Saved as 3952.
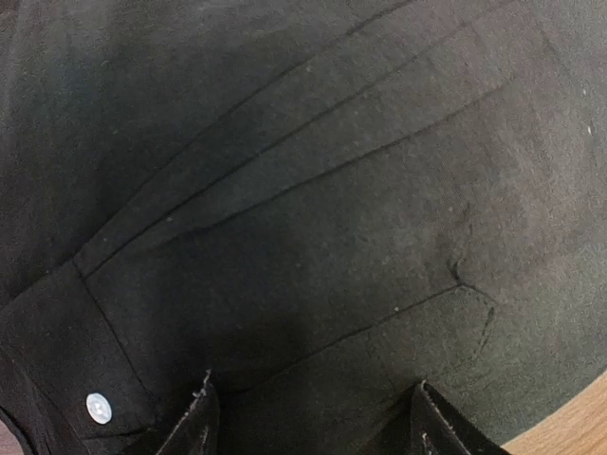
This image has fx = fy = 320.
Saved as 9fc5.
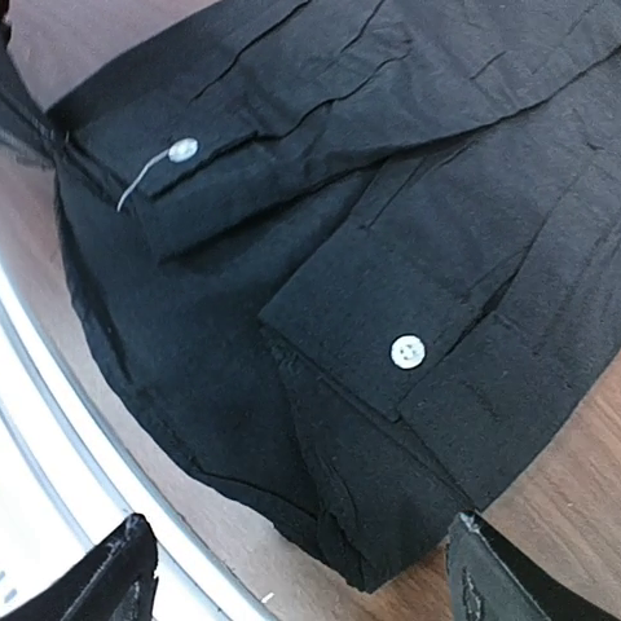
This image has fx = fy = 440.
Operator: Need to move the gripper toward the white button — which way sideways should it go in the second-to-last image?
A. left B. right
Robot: A
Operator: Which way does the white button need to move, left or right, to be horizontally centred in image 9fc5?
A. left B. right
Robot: A
